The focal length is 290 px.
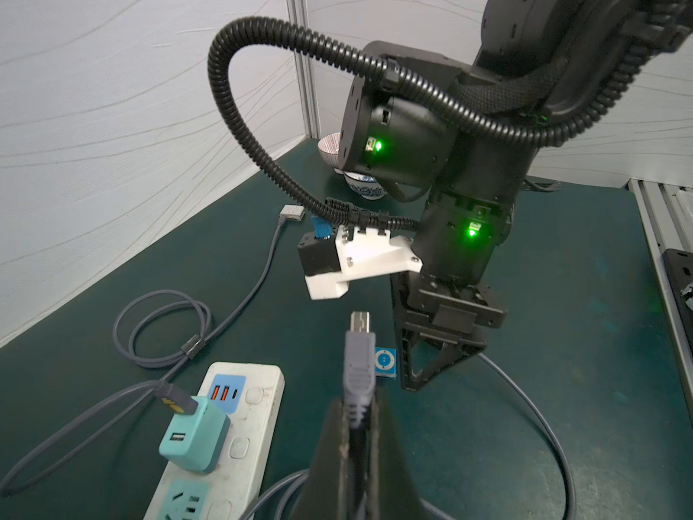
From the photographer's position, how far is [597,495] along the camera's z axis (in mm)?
243

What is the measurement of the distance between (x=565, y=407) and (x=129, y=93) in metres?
0.68

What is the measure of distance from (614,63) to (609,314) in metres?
0.34

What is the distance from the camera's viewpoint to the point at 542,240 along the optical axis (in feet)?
1.49

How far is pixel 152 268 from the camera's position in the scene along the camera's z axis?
466 millimetres

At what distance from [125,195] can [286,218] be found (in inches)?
10.32

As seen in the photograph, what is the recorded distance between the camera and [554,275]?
0.40 m

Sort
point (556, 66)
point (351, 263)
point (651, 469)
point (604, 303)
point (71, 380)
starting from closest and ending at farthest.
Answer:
point (556, 66)
point (351, 263)
point (651, 469)
point (71, 380)
point (604, 303)

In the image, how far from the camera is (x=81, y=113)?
0.40 meters

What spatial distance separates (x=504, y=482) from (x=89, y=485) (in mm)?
368

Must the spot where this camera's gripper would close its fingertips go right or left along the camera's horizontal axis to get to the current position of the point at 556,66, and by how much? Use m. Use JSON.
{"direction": "right", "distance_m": 0.097}

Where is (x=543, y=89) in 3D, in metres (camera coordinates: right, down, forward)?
(0.093, -0.076, 0.136)

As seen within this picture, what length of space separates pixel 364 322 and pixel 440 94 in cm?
10.1

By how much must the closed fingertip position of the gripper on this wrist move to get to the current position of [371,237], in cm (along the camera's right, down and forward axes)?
(1.7, -6.2, 10.1)

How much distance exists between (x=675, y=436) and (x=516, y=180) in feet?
0.96

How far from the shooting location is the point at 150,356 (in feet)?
1.17

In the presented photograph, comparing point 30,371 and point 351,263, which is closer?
point 351,263

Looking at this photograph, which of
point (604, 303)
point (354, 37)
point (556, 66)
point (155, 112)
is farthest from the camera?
point (354, 37)

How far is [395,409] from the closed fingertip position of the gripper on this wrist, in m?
0.23

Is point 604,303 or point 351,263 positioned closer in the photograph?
point 351,263

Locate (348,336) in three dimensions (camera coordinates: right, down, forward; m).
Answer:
(0.001, 0.023, 0.096)

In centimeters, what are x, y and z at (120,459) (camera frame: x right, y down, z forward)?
(-21.6, 17.8, 28.2)

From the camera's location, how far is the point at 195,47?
50.2 centimetres

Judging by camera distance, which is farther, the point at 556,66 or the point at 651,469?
the point at 651,469

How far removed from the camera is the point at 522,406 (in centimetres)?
29.1

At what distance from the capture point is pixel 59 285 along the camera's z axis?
0.43 meters

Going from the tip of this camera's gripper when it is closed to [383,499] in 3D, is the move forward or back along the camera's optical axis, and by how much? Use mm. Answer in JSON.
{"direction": "back", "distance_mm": 36}
